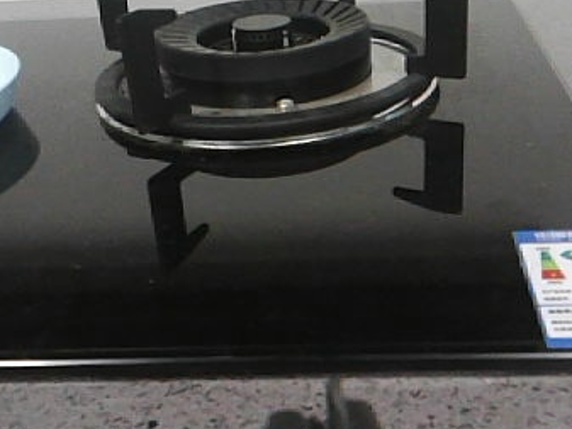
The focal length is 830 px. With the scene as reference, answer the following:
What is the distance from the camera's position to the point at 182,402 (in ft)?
0.747

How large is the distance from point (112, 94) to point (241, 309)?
202 millimetres

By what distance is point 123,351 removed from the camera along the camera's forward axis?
24.3 cm

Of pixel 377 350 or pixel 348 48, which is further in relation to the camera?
pixel 348 48

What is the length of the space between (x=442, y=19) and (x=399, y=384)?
213 millimetres

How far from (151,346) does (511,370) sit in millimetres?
103

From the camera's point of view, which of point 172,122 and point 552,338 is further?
point 172,122

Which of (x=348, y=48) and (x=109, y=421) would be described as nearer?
(x=109, y=421)

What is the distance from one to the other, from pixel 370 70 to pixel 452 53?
47 millimetres

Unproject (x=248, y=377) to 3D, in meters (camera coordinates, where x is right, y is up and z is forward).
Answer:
(-0.011, -0.046, 0.236)

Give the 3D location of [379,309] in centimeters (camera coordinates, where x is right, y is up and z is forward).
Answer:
(2.8, -2.9, 25.1)

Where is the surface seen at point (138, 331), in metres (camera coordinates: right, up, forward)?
(-0.044, -0.035, 0.251)

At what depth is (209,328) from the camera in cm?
25.0

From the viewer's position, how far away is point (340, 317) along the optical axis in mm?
249

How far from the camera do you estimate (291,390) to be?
8.98 inches

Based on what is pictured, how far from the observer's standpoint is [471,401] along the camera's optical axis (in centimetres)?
21.9

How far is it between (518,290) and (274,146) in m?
0.144

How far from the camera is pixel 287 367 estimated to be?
0.767 ft

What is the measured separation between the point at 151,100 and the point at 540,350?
0.691 feet

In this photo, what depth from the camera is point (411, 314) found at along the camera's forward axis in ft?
0.814

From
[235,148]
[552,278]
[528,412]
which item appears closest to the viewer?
[528,412]

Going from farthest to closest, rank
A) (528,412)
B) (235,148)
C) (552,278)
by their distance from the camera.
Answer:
(235,148) → (552,278) → (528,412)

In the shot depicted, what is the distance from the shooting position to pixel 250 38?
1.382ft
